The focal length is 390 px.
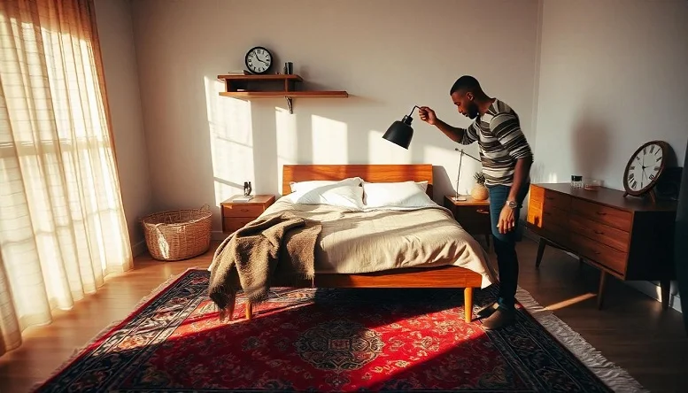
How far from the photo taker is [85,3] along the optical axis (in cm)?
289

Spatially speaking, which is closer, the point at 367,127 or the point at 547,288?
the point at 547,288

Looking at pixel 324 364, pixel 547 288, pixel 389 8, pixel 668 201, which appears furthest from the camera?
pixel 389 8

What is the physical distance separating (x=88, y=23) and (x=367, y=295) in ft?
9.47

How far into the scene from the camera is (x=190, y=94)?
3.92 meters

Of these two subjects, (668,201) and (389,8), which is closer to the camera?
(668,201)

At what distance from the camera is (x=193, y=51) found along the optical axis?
3.85 metres

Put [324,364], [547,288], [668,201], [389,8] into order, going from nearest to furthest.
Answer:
1. [324,364]
2. [668,201]
3. [547,288]
4. [389,8]

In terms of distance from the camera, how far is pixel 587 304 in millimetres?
2561

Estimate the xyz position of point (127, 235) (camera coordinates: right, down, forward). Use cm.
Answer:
(-185, 33, 334)

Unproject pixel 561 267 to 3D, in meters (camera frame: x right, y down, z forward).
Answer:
(1.81, 0.59, 3.24)

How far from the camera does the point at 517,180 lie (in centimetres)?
212

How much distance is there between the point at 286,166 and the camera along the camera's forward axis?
3.97 m

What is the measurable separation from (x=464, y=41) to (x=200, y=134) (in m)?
2.78

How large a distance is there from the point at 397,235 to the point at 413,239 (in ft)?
0.43

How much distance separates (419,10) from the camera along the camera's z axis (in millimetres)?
3734

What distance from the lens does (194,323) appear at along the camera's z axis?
2.38 meters

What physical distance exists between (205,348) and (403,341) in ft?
3.51

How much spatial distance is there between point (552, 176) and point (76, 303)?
4102 millimetres

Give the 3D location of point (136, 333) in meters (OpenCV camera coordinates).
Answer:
(-1.20, 0.79, 2.27)

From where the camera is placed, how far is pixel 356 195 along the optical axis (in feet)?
11.6

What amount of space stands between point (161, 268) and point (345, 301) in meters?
1.73

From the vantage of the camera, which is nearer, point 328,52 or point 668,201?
point 668,201
